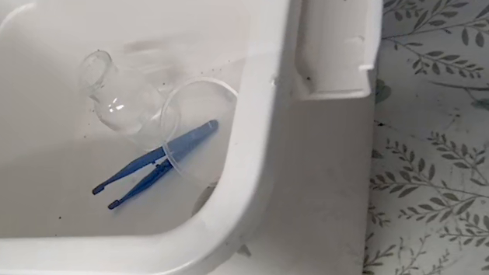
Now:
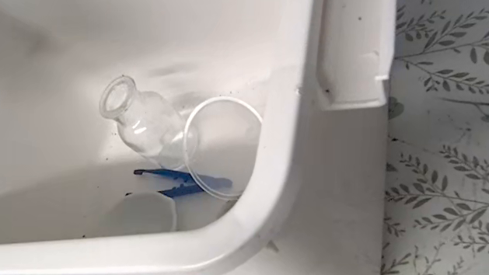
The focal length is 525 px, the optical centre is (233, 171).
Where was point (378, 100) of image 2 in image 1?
[362, 90]
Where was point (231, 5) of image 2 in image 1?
out of view
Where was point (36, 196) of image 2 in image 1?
[8, 179]
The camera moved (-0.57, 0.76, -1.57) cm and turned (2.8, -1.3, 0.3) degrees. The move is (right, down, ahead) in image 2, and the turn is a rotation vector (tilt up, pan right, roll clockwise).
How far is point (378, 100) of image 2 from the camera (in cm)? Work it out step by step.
Same point in image 1: (362, 90)
Lens distortion: small
With the camera's turn undone = (362, 90) rotated by (-2.8, 1.3, -0.3) degrees = (373, 115)
Disparity in y = 115 - 100 = 15 px
Pixels from centre = 115 - 171 = -56 px
Depth = (focal length * move down - pixels from centre * move ahead) / disparity = (525 * 0.76 - (-56) * (-1.57)) / 15 = (399 - 87.92) / 15 = 311.08 / 15 = 20.7 cm
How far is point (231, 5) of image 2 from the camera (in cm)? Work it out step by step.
Same point in image 1: out of view, so can't triangulate
Depth ≈ 37.6 cm
